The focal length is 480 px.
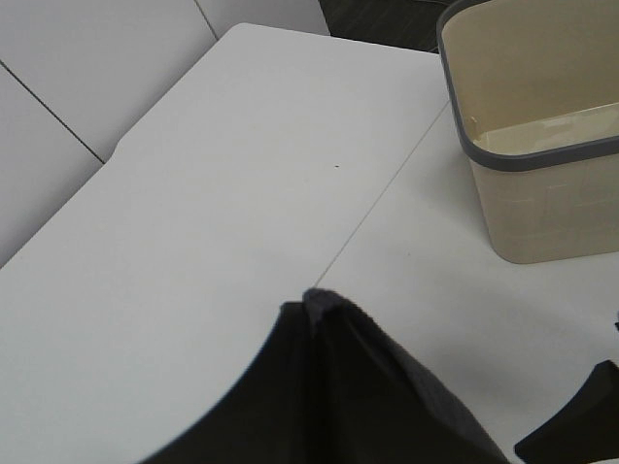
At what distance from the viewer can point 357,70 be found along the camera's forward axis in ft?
2.773

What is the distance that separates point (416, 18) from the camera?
209.6cm

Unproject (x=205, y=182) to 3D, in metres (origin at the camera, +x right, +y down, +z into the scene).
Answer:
(-0.179, -0.085, 0.823)

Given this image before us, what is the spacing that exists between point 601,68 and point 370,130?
0.313m

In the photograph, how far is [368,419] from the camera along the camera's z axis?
0.071 metres

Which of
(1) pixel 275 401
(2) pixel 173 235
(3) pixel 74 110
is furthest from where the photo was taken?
(3) pixel 74 110

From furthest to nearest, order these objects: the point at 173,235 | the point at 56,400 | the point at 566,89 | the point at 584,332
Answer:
the point at 173,235, the point at 56,400, the point at 566,89, the point at 584,332

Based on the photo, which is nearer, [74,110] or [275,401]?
[275,401]

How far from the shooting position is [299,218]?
70.9cm

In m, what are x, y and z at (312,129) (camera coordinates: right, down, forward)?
(0.005, -0.173, 0.803)

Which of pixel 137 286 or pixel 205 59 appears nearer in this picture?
pixel 137 286

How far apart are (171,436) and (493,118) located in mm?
589

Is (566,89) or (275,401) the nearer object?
(275,401)

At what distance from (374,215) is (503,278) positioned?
188 millimetres

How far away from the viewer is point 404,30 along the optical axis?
6.839 feet

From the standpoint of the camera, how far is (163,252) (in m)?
0.768

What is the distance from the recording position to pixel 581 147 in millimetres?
383

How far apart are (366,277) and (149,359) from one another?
319 mm

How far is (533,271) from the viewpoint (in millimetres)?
552

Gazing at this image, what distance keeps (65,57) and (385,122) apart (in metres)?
0.582

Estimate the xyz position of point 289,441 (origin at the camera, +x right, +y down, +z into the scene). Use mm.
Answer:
(-3, 27, 65)

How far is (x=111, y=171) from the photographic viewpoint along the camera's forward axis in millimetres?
936

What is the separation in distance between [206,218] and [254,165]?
0.121 m
